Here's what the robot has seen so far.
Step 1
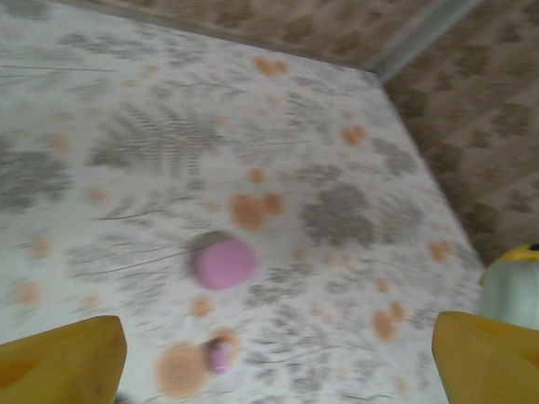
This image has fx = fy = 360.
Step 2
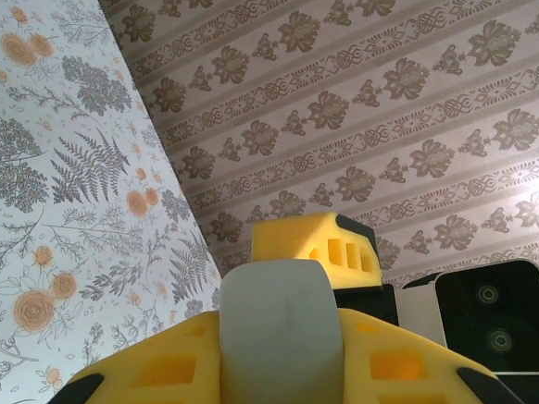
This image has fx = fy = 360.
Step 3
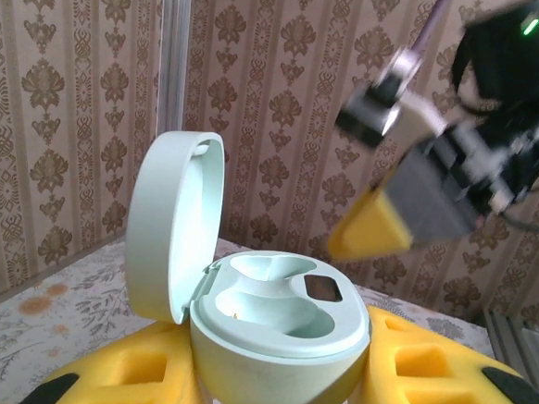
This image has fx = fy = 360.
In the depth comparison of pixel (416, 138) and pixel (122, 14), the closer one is pixel (416, 138).
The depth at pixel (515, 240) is 63.4 centimeters.
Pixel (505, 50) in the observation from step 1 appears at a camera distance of 65.5 centimeters.
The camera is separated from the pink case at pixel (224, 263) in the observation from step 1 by 32.6 centimeters.
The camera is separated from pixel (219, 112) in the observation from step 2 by 67.5 centimeters.
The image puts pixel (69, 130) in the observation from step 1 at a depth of 32.4 centimeters.
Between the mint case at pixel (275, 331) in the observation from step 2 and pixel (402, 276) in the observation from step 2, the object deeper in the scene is pixel (402, 276) in the observation from step 2.
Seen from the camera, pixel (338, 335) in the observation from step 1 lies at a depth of 39.6 centimeters.
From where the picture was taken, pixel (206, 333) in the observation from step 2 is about 7.8 centimeters away.
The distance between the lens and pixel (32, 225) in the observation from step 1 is 27.3 centimeters.
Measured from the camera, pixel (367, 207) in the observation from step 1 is 54.1 centimeters away.
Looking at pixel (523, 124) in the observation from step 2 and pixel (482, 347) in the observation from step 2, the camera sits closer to pixel (482, 347) in the observation from step 2.
